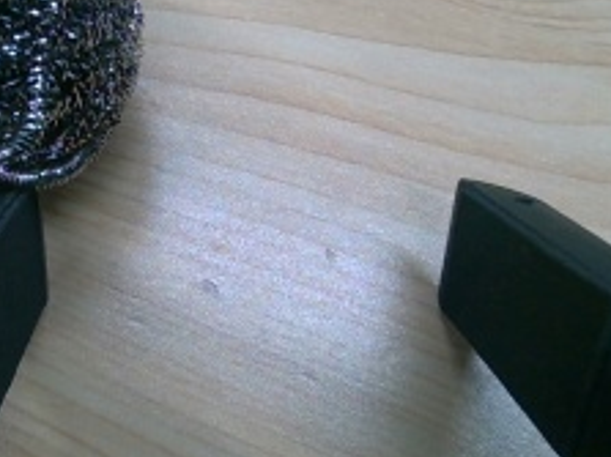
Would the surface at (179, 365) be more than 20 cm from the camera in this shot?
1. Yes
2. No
2. No
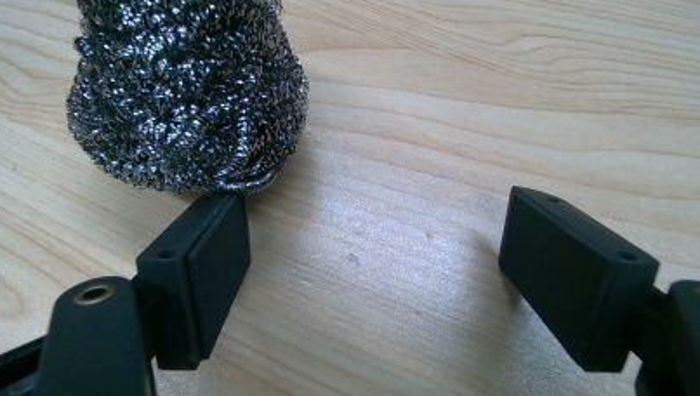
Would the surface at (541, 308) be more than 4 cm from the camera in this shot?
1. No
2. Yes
2. Yes
